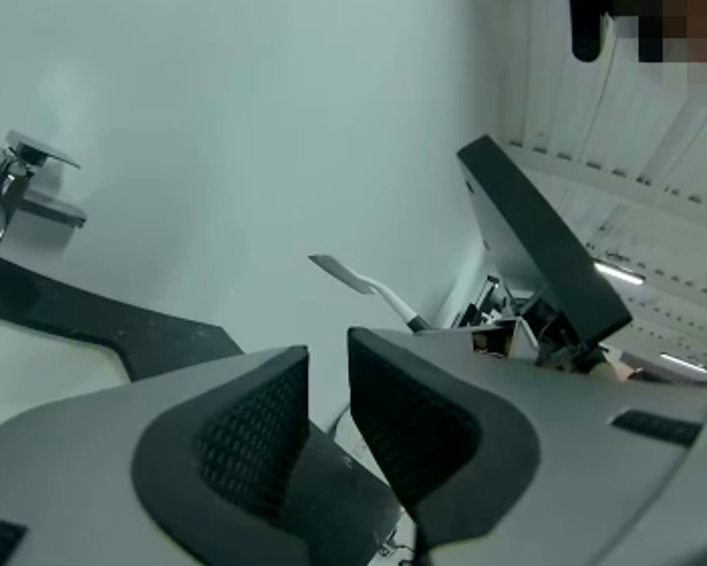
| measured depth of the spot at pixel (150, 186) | 39.8 centimetres |
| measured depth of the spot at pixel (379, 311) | 150.7 centimetres |
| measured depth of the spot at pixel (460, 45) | 99.6 centimetres |
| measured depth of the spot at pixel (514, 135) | 228.8 centimetres |
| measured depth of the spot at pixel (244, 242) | 61.9 centimetres |
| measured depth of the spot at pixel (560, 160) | 229.0 centimetres |
